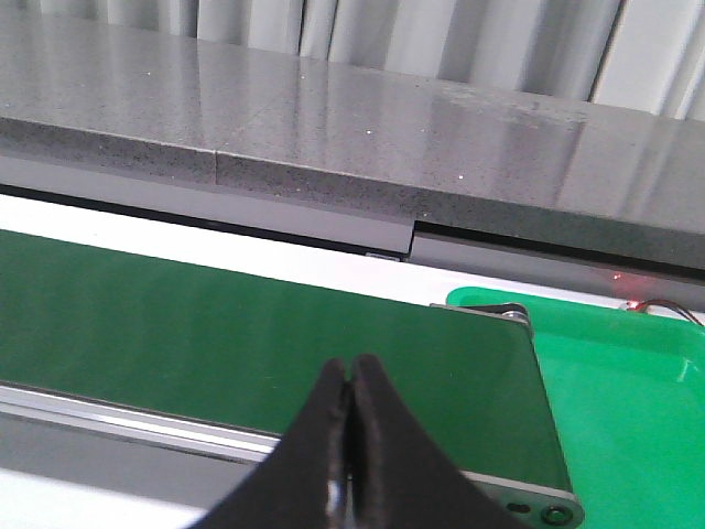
Along the viewing direction, how far away is point (80, 320)? Use cm.
35.5 cm

What is the distance between point (21, 470) and point (80, 320), measured point to point? Use cm.
9.5 cm

What depth would a depth sensor at the camera report for point (537, 87)? Use cm.
115.1 cm

How far away from the viewer does point (635, 388) sit? Use cm.
47.6 cm

how far away is point (21, 470) from the camera in this shot
Use cm.
33.2 cm

